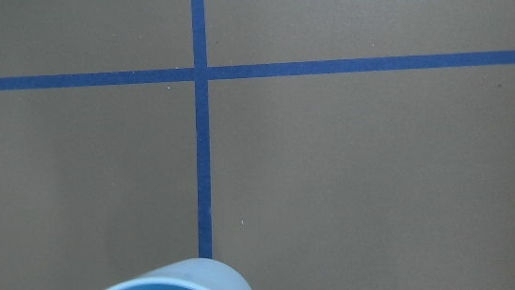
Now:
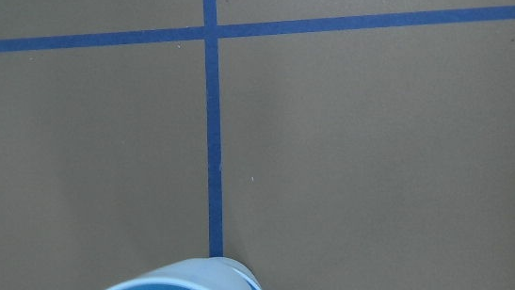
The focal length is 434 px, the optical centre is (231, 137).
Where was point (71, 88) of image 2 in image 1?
[59, 129]
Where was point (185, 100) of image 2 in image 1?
[174, 142]
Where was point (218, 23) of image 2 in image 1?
[209, 64]
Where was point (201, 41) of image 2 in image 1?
[191, 83]
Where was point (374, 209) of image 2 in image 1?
[362, 253]
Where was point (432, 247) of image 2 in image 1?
out of view
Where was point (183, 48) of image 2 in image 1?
[173, 89]
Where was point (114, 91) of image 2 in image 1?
[103, 132]
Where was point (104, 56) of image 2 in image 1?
[94, 96]
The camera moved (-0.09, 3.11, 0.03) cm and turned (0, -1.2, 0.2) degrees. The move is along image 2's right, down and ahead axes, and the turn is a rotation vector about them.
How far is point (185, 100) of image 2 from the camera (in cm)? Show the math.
In image 1: (174, 142)
Lens distortion: small
Without the rotation = (174, 142) rotated by (0, 1.2, -0.2) degrees = (183, 142)
Disparity in y = 142 − 100 = 42 px
Pixels from centre = 142 − 137 = 5 px
Depth = (focal length × move down − pixels from centre × move ahead) ÷ disparity = (434 × 3.11 − 5 × 0.03) ÷ 42 = (1349.74 − 0.15) ÷ 42 = 1349.59 ÷ 42 = 32.1 cm
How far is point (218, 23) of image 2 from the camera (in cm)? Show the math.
In image 1: (209, 64)
Lens distortion: small
Without the rotation = (209, 64) rotated by (0, 1.2, -0.2) degrees = (218, 64)
Disparity in y = 64 − 23 = 41 px
Pixels from centre = 64 − 137 = -73 px
Depth = (focal length × move down − pixels from centre × move ahead) ÷ disparity = (434 × 3.11 − (-73) × 0.03) ÷ 41 = (1349.74 − (-2.19)) ÷ 41 = 1351.93 ÷ 41 = 33.0 cm
